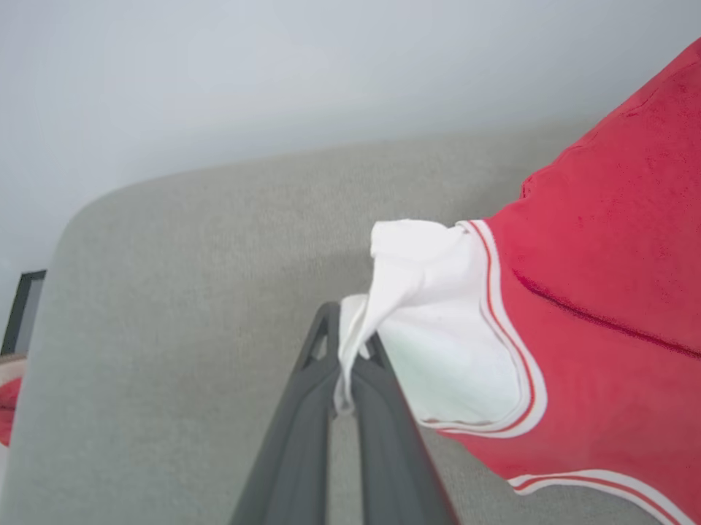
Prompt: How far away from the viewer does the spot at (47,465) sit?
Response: 0.264 metres

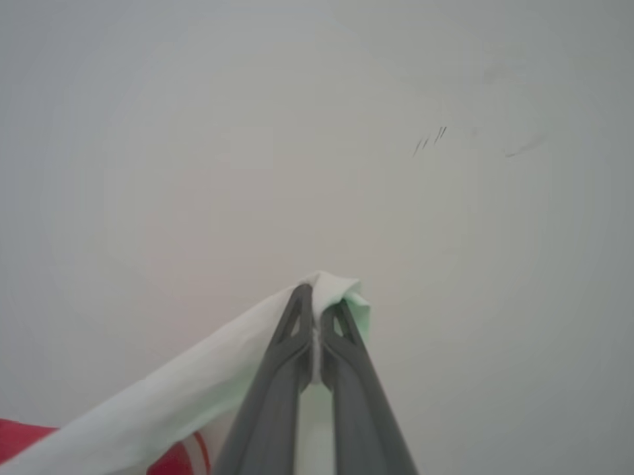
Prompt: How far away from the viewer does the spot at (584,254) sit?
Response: 0.261 metres

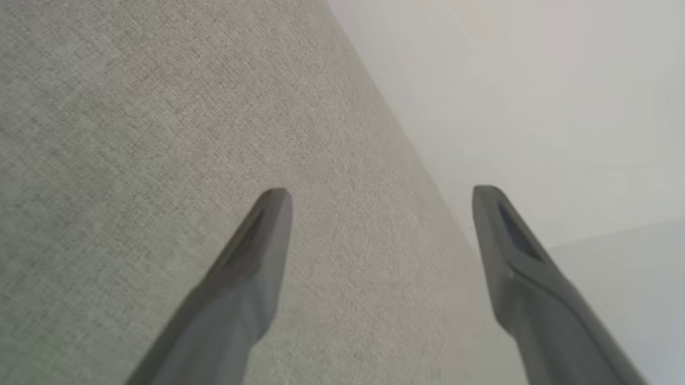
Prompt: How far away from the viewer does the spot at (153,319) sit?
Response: 0.166 metres

